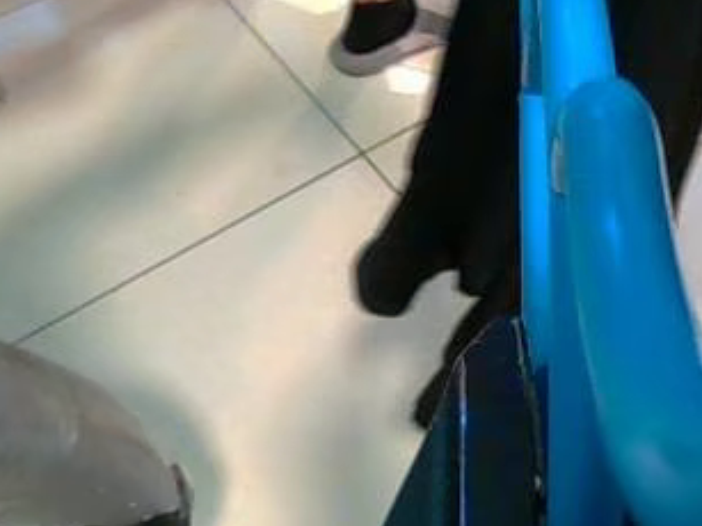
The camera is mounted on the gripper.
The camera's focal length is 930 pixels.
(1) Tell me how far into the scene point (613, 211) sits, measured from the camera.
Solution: The depth is 6.3 cm.
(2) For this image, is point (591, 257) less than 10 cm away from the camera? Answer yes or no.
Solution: yes
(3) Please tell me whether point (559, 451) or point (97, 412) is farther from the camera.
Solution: My answer is point (97, 412).
